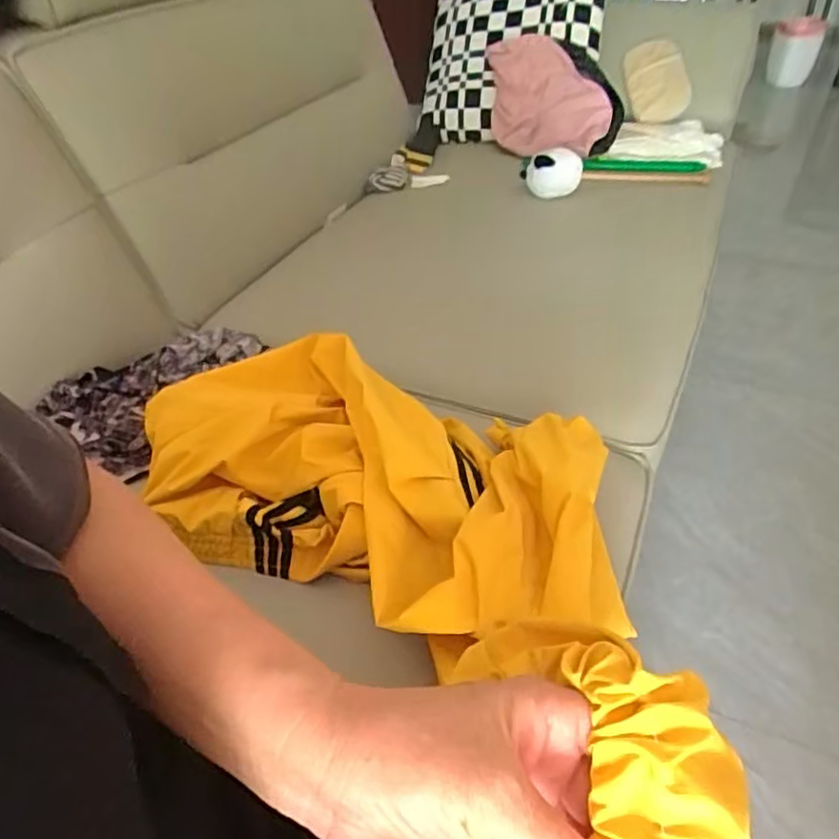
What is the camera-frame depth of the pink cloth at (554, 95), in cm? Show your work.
Edges: (491, 108), (624, 109)
True size across the line of sight ≈ 29.0 cm
Size in pixels = sqrt((624 - 491)^2 + (109 - 108)^2) = 133 px
Focal length ≈ 630 px
Distance from the camera = focal length * true size / size in pixels = 630 * 29.0 / 133 = 137.4 cm
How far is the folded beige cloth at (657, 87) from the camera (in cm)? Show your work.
Edges: (657, 39), (657, 123)
True size across the line of sight ≈ 19.0 cm
Size in pixels = 123 - 39 = 84 px
Distance from the camera = focal length * true size / size in pixels = 630 * 19.0 / 84 = 142.5 cm
